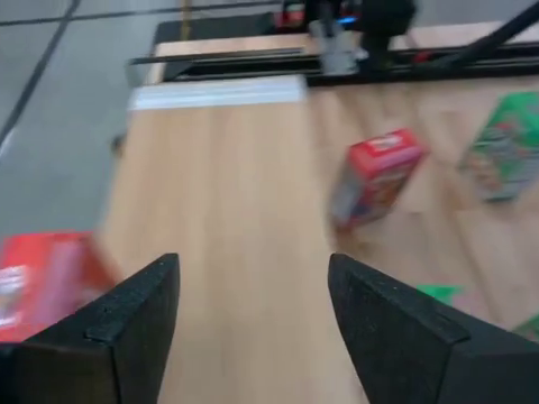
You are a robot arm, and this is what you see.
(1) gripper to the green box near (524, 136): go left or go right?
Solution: right
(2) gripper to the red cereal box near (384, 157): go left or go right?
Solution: right
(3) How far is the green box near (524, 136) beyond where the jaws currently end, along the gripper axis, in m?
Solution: 0.307
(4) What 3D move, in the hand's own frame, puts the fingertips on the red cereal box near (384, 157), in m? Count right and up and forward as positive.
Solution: 0.154, -0.025, 0.268
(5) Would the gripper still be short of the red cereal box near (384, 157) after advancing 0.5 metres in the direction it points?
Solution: no
